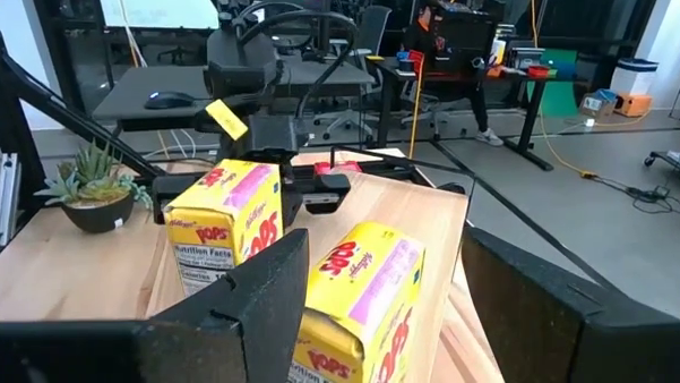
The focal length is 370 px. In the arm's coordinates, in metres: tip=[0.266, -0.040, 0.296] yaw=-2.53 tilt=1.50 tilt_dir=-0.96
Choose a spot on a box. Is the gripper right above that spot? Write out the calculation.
Box: at (224, 218)
Going straight down, the gripper lands at: (377, 347)
Offset right in the picture ≈ -0.070 m
Offset up in the picture ≈ 0.057 m
Picture right, in the arm's axes = (cos(yaw), sin(yaw)) = (cos(-2.53), sin(-2.53)) = (-0.819, -0.574)
Picture up, in the arm's axes = (-sin(yaw), cos(yaw)) = (0.574, -0.819)
Move = offset right × picture right + offset up × picture up = -0.070 × (-0.819, -0.574) + 0.057 × (0.574, -0.819) = (0.090, -0.007) m
Goal = tip + move = (0.266, -0.040) + (0.090, -0.007) = (0.356, -0.047) m
Length of the move = √(0.090² + (-0.007)²) = 0.090 m
Lined up (within 0.02 m)? 0.090 ≥ 0.02, so no
